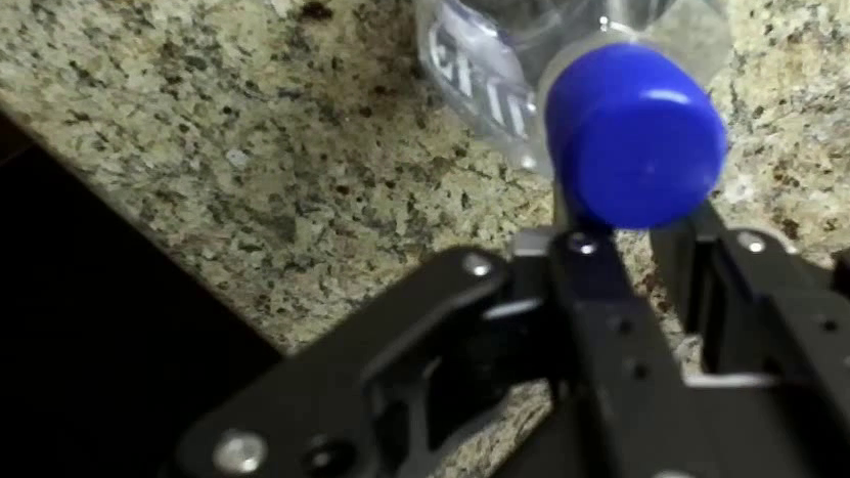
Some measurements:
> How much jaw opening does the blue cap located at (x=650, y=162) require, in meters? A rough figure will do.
0.03
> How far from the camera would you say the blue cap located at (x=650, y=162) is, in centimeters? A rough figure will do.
12
